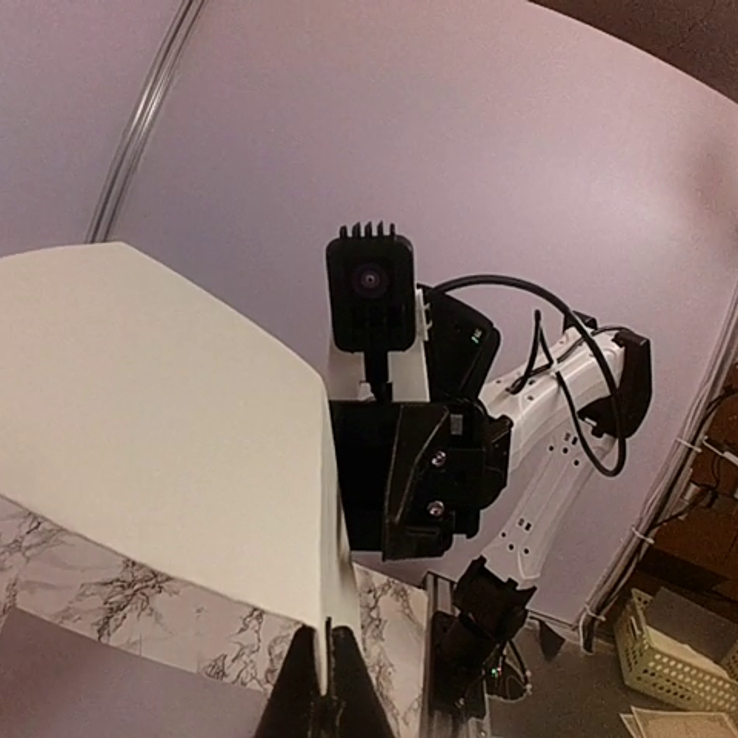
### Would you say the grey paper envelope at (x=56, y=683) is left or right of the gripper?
left

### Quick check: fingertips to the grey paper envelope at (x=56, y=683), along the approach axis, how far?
12.9cm

